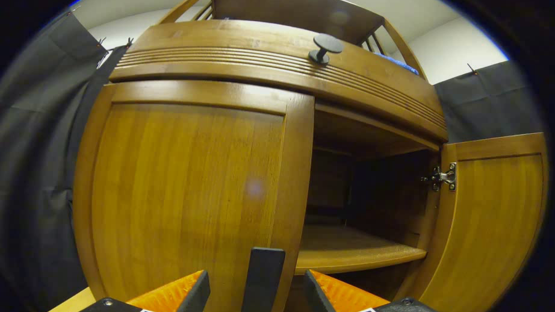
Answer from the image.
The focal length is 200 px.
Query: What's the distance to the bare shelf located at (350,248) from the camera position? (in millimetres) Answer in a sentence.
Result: I'd say 263 mm.
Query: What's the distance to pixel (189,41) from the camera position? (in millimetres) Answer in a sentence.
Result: I'd say 192 mm.
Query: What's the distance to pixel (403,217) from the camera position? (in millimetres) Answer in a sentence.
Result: I'd say 309 mm.
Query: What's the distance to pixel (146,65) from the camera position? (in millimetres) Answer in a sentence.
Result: I'd say 171 mm.
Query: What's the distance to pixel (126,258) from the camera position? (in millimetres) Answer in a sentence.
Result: I'd say 128 mm.
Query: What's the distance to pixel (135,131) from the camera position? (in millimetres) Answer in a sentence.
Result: I'd say 157 mm.
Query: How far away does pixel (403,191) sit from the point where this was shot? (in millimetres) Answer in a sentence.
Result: I'd estimate 333 mm.
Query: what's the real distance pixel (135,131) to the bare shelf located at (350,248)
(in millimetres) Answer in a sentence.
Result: I'd say 348 mm.
